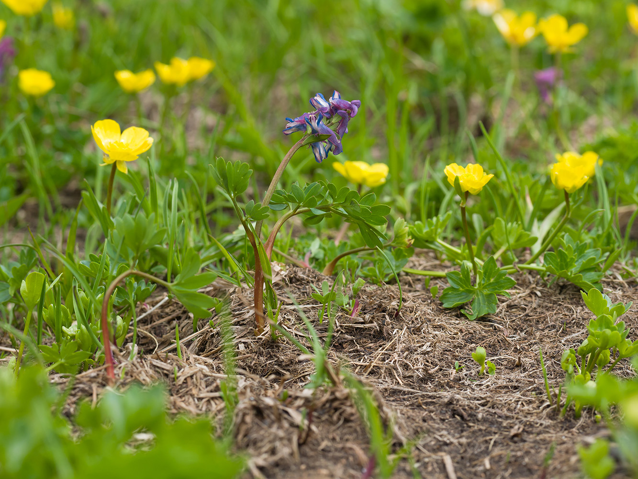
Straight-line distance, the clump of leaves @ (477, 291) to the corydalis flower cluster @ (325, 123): 109 mm.
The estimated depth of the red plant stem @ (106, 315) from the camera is 315 mm.
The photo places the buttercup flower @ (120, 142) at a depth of 366 mm.
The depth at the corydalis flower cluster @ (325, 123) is 335 mm.
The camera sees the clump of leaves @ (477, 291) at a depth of 376 mm.
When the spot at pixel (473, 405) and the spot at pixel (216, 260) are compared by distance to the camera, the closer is the spot at pixel (473, 405).
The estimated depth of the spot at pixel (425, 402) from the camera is 330 mm.
